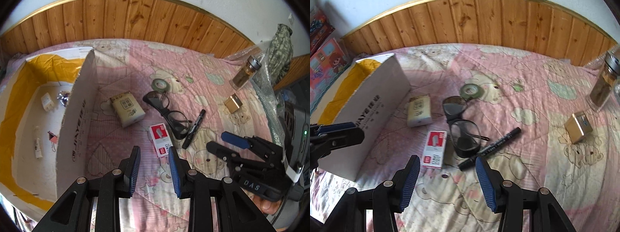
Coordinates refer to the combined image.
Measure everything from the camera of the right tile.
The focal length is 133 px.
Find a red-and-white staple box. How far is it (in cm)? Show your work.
Location: (435, 149)
Edges: (424, 147), (445, 150)
Size in the image = sqrt((445 - 424)^2 + (150 - 147)^2) = 21 px
Physical size ≈ 3.8 cm
Depth = focal length * physical size / size in the image = 133 * 3.8 / 21 = 24.1 cm
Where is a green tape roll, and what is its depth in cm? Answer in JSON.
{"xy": [470, 91], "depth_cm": 30.8}
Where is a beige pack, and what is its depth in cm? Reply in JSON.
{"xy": [420, 111], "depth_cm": 27.4}
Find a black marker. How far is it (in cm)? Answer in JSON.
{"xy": [490, 148], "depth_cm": 21.6}
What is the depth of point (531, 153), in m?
0.203
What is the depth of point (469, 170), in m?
0.213
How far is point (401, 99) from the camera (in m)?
0.341
